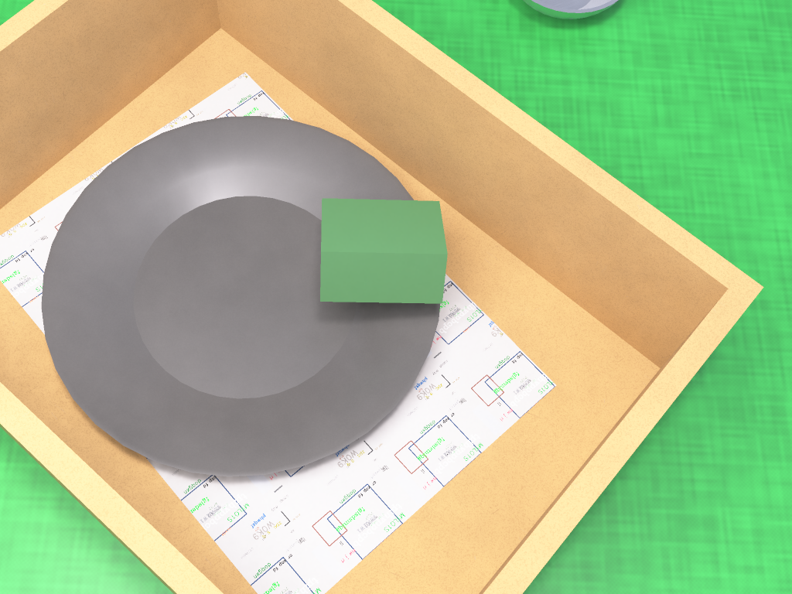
the point at 341,444 depth value = 57.4 centimetres
which nearer the point at 674,274 or the point at 448,214 = The point at 674,274
camera depth of the plate seen at 226,301 = 62.2 centimetres
the block seen at 382,251 depth estimate = 56.1 centimetres
